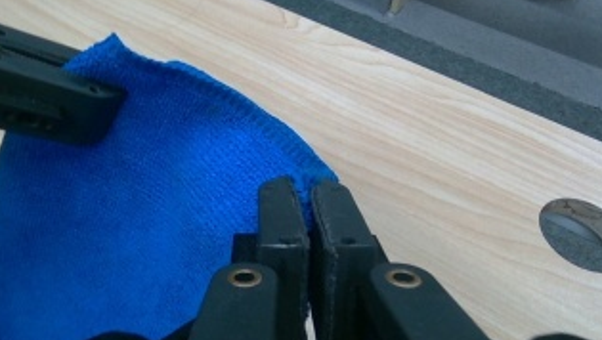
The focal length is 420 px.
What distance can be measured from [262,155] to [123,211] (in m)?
0.054

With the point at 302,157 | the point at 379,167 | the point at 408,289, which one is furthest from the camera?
the point at 379,167

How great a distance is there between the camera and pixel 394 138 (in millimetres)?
292

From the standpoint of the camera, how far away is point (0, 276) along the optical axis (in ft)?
0.491

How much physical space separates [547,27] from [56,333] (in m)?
1.674

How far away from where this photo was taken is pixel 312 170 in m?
0.115

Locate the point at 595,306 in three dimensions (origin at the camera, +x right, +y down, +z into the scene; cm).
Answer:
(15.4, 7.2, 22.8)

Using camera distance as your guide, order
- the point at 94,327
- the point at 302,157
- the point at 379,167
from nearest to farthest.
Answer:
1. the point at 302,157
2. the point at 94,327
3. the point at 379,167

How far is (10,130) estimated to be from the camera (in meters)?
0.105

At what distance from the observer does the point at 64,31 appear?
34.4cm

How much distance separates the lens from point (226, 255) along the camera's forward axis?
0.110 m

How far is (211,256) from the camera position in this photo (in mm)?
113

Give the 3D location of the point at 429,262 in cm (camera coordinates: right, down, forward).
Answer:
(7.0, 5.2, 23.6)

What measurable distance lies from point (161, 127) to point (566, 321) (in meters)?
0.222

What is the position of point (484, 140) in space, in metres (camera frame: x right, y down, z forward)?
(0.125, -0.020, 0.298)

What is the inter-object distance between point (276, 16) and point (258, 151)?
0.288 m

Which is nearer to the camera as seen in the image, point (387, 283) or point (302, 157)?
point (387, 283)

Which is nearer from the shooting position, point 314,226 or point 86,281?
point 314,226

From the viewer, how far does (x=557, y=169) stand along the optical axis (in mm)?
286

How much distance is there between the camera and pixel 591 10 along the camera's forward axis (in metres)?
1.527

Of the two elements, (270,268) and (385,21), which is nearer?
(270,268)

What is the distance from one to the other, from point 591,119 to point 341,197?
1350 millimetres

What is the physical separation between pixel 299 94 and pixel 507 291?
0.185 m
